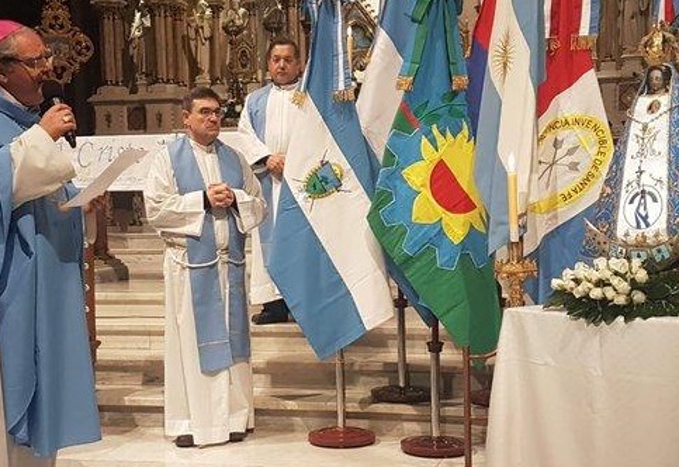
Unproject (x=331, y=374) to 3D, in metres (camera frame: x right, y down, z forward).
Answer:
(-0.05, 0.84, 5.84)

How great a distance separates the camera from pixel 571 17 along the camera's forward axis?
437 centimetres

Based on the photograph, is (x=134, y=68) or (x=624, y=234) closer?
(x=624, y=234)

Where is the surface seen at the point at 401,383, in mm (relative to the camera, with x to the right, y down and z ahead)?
(341, 827, 5398)

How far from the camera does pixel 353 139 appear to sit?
15.8 ft

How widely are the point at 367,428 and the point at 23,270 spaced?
234 centimetres

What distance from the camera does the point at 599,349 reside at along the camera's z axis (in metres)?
2.86

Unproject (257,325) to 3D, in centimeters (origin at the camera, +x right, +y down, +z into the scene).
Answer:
(-53, 60, 634)

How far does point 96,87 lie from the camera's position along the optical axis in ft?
40.4

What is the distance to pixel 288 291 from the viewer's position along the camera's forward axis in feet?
15.7

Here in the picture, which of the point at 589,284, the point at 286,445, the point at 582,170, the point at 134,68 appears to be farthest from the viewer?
the point at 134,68

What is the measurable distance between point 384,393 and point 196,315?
1126 millimetres

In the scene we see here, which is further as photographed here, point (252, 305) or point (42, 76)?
point (252, 305)

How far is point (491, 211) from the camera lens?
3.98m

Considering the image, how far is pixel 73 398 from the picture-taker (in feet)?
11.6

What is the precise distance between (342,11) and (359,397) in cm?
214

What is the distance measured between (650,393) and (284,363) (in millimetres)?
3423

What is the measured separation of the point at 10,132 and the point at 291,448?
2243 millimetres

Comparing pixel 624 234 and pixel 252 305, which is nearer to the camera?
pixel 624 234

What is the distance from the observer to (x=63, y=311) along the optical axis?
3.59m

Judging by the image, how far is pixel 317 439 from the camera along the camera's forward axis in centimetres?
497

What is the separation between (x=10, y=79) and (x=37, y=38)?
180 mm

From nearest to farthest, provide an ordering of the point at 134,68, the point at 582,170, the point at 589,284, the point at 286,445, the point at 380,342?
the point at 589,284, the point at 582,170, the point at 286,445, the point at 380,342, the point at 134,68
